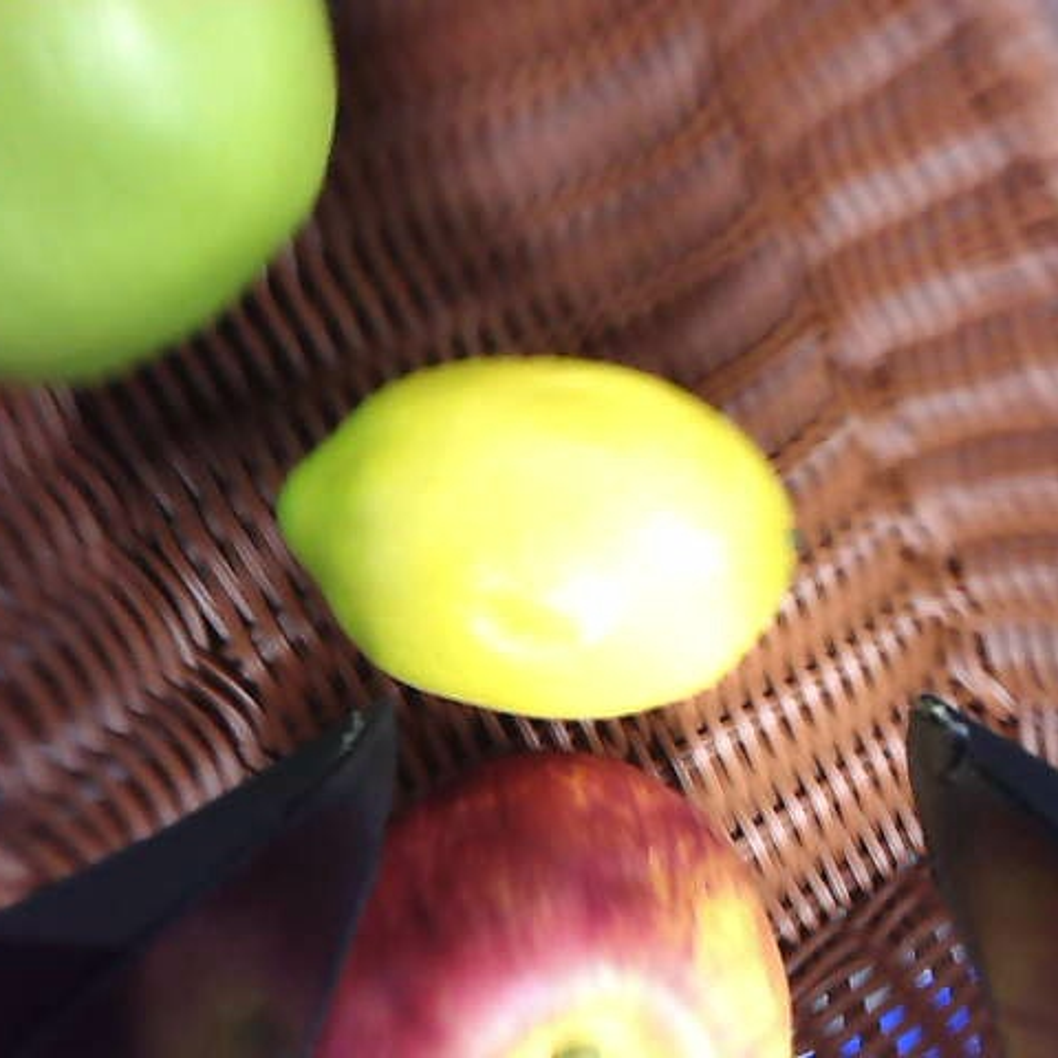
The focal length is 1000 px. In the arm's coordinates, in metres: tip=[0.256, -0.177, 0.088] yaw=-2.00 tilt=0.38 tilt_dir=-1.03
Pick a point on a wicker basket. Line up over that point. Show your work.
Wicker basket: pixel (924, 331)
Spot straight below the gripper: (626, 701)
Gap right in the image: about 0.064 m
Gap up in the image: about 0.061 m
Image right, in the arm's axes = (cos(yaw), sin(yaw)) = (cos(-2.00), sin(-2.00)) = (-0.416, -0.909)
Image up, in the arm's axes = (-sin(yaw), cos(yaw)) = (0.909, -0.416)
Move = gap right * image right + gap up * image up = 0.064 * (-0.416, -0.909) + 0.061 * (0.909, -0.416) = (0.029, -0.084) m
Target = tip + move = (0.256, -0.177) + (0.029, -0.084) = (0.285, -0.261) m
Distance to move = sqrt(0.029^2 + (-0.084)^2) = 0.089 m
Lined up before moving (within 0.02 m)? 0.089 >= 0.02, so no
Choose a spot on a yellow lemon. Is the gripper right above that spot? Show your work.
Yellow lemon: pixel (541, 538)
Spot straight below the gripper: (626, 701)
Gap right in the image: about -0.013 m
Gap up in the image: about 0.025 m
Image right, in the arm's axes = (cos(yaw), sin(yaw)) = (cos(-2.00), sin(-2.00)) = (-0.416, -0.909)
Image up, in the arm's axes = (-sin(yaw), cos(yaw)) = (0.909, -0.416)
Move = gap right * image right + gap up * image up = -0.013 * (-0.416, -0.909) + 0.025 * (0.909, -0.416) = (0.028, 0.001) m
Target = tip + move = (0.256, -0.177) + (0.028, 0.001) = (0.284, -0.176) m
Distance to move = sqrt(0.028^2 + 0.001^2) = 0.028 m
Lined up (within 0.02 m)? 0.028 >= 0.02, so no
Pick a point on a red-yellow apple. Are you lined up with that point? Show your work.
Red-yellow apple: pixel (563, 913)
Spot straight below the gripper: (626, 701)
Gap right in the image: about -0.011 m
Gap up in the image: about -0.027 m
Image right, in the arm's axes = (cos(yaw), sin(yaw)) = (cos(-2.00), sin(-2.00)) = (-0.416, -0.909)
Image up, in the arm's axes = (-sin(yaw), cos(yaw)) = (0.909, -0.416)
Move = gap right * image right + gap up * image up = -0.011 * (-0.416, -0.909) + (-0.027) * (0.909, -0.416) = (-0.020, 0.021) m
Target = tip + move = (0.256, -0.177) + (-0.020, 0.021) = (0.236, -0.156) m
Distance to move = sqrt((-0.020)^2 + 0.021^2) = 0.029 m
Lined up (within 0.02 m)? 0.029 >= 0.02, so no
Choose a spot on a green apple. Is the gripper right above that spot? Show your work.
Green apple: pixel (124, 166)
Spot straight below the gripper: (626, 701)
Gap right in the image: about -0.063 m
Gap up in the image: about 0.071 m
Image right, in the arm's axes = (cos(yaw), sin(yaw)) = (cos(-2.00), sin(-2.00)) = (-0.416, -0.909)
Image up, in the arm's axes = (-sin(yaw), cos(yaw)) = (0.909, -0.416)
Move = gap right * image right + gap up * image up = -0.063 * (-0.416, -0.909) + 0.071 * (0.909, -0.416) = (0.091, 0.028) m
Target = tip + move = (0.256, -0.177) + (0.091, 0.028) = (0.347, -0.149) m
Distance to move = sqrt(0.091^2 + 0.028^2) = 0.095 m
Lined up (within 0.02 m)? 0.095 >= 0.02, so no
